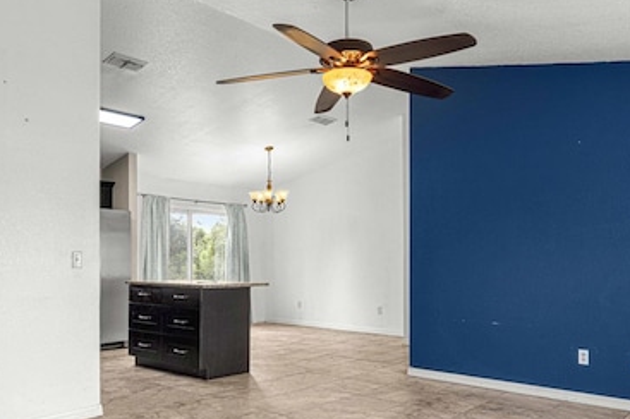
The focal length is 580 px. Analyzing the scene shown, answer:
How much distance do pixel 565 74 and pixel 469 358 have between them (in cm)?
247

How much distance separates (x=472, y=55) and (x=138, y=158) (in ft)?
15.7

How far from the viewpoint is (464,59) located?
4.93 meters

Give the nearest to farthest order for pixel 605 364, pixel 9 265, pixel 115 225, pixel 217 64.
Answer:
1. pixel 9 265
2. pixel 605 364
3. pixel 217 64
4. pixel 115 225

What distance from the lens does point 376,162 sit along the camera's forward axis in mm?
8701

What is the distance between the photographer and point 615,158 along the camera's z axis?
14.9ft

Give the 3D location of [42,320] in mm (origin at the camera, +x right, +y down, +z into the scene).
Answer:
(-1755, 713, 3587)

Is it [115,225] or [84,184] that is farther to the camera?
[115,225]

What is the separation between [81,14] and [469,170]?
334 cm

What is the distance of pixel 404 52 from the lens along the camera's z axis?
3.27 meters

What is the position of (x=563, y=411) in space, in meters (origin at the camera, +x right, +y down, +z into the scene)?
(1.84, 1.50, 4.23)

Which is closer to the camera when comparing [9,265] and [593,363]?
[9,265]

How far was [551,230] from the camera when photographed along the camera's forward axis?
4.76 metres

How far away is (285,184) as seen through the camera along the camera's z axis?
9.85 m

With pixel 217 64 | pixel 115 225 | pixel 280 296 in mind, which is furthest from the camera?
pixel 280 296

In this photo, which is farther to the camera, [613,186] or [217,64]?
[217,64]

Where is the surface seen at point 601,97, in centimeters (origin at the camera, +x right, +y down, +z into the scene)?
(220, -85, 462)

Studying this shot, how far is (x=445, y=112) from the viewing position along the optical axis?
17.5 ft

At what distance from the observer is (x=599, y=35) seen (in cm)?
404

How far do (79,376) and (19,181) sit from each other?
135cm

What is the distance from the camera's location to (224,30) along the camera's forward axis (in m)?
4.84

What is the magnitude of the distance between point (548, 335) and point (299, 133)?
4124 mm

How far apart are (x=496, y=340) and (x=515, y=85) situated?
217 cm
